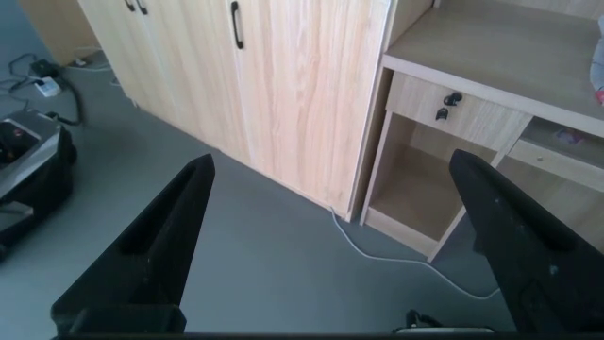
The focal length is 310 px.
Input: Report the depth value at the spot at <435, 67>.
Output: 64.0 cm.
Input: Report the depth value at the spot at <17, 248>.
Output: 108.8 cm.
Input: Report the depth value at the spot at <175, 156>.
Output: 134.7 cm.
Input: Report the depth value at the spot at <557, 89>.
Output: 59.6 cm.
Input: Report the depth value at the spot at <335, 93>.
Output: 80.0 cm.
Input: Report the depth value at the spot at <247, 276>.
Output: 103.7 cm.
